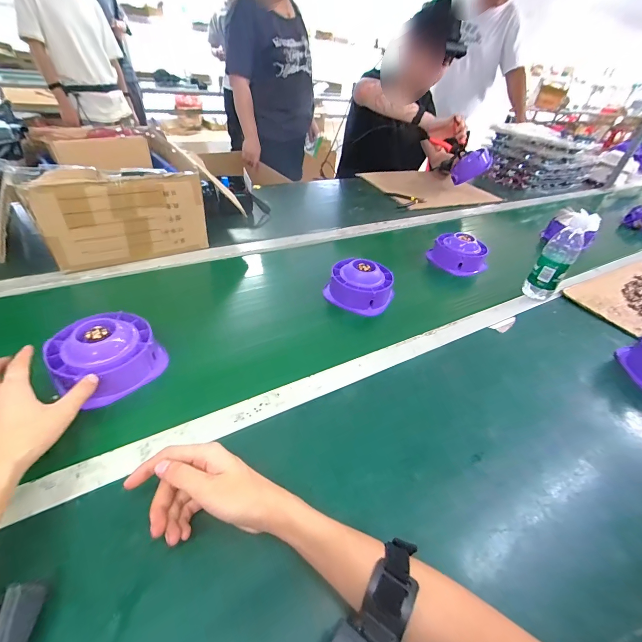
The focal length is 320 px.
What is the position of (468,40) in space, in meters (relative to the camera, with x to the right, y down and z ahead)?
(0.766, -1.462, 1.651)

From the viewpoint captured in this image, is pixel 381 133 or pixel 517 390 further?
pixel 381 133

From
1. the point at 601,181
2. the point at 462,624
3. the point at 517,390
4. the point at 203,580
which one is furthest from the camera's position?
the point at 601,181

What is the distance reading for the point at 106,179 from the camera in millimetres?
559

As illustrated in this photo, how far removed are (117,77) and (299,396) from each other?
2.309m

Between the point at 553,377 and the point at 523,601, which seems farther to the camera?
the point at 553,377

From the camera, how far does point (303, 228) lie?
1.444 m

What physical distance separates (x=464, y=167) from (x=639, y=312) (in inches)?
27.80

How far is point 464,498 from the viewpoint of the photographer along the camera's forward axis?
369 mm

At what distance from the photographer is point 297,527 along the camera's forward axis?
0.289 meters

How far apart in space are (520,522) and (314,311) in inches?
48.61

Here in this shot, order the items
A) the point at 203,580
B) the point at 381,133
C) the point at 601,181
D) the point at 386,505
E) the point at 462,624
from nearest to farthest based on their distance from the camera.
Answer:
the point at 462,624 < the point at 203,580 < the point at 386,505 < the point at 381,133 < the point at 601,181

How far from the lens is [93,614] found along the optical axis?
0.270 metres

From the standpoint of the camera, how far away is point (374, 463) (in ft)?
1.266

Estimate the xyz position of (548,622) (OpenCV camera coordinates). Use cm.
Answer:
(20.8, 27.5, 28.9)

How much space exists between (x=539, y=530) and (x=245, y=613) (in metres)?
0.314

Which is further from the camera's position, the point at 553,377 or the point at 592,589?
the point at 553,377

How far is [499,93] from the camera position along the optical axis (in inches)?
68.93

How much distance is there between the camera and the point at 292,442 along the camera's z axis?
0.396 m

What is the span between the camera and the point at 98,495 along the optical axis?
1.103 ft

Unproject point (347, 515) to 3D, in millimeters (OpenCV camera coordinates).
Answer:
(28, 205, 334)

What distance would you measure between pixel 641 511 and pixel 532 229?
1427 mm

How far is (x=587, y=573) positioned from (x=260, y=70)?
5.737 ft
